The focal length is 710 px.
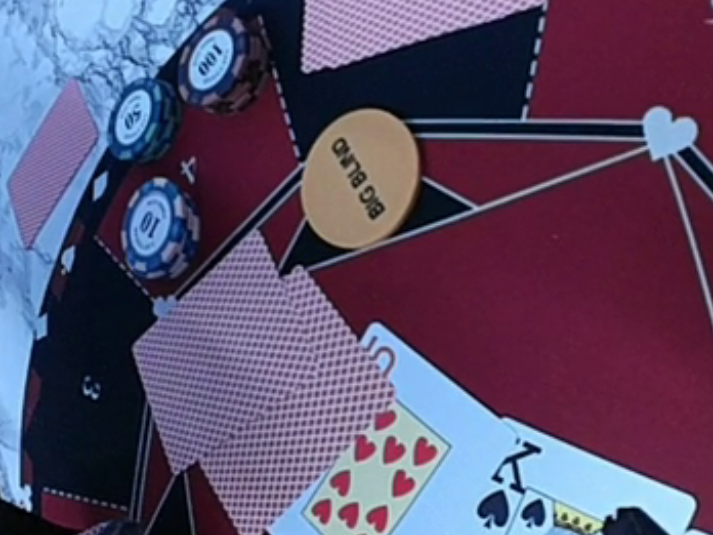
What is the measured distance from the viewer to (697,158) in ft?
0.59

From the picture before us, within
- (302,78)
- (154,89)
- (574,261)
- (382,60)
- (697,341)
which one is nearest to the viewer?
(697,341)

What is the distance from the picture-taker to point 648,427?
0.18 metres

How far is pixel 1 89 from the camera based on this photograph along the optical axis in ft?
1.46

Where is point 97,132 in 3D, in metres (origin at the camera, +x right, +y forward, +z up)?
(-0.138, 0.355, 0.070)

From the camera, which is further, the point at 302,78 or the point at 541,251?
the point at 302,78

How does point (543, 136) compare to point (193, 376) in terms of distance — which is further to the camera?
point (193, 376)

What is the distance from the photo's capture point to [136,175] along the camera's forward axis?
321 mm

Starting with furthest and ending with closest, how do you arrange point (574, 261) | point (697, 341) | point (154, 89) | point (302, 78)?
1. point (154, 89)
2. point (302, 78)
3. point (574, 261)
4. point (697, 341)

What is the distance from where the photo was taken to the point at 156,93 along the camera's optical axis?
0.30 metres

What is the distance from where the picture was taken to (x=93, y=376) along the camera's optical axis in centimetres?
31.9

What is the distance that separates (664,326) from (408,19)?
0.14 metres

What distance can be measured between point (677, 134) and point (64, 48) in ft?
1.18

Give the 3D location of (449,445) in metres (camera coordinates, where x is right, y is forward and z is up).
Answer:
(0.028, 0.210, -0.054)

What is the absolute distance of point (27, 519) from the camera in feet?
0.83

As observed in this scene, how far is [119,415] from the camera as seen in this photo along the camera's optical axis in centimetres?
30.4

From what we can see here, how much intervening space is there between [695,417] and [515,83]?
0.379 feet

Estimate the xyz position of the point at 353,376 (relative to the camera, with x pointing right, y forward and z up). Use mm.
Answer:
(-1, 234, -36)

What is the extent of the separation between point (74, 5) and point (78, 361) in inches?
8.95

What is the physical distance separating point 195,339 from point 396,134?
11.7cm

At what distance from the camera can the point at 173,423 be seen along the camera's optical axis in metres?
0.28

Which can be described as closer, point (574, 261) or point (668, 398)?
point (668, 398)

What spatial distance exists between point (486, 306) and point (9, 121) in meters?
0.36
